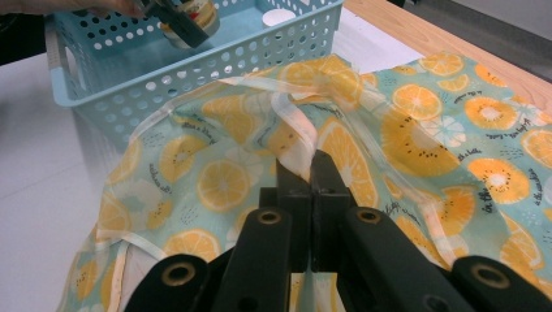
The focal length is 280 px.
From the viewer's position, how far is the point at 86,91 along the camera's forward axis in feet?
0.959

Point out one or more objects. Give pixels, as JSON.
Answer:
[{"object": "orange-slice fabric bag", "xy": [423, 122]}]

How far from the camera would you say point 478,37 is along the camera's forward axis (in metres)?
1.413

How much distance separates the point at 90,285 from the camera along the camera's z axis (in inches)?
8.34

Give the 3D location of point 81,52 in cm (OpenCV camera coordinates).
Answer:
(-24.3, -13.0, 35.2)

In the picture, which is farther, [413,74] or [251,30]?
[251,30]

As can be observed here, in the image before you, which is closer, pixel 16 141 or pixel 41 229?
pixel 41 229

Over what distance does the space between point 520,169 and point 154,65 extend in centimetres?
42.6

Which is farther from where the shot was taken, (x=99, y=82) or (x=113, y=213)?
(x=99, y=82)

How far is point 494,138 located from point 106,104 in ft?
1.176

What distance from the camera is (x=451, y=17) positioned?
4.957 feet

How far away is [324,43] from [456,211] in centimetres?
22.3

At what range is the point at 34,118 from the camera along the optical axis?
1.118 feet

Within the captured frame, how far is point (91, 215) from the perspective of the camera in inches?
10.24

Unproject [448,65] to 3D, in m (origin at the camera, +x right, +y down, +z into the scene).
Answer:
(0.201, -0.105, 0.326)

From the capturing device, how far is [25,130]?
1.083 feet

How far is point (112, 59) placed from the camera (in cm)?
39.6

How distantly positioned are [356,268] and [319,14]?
0.921ft
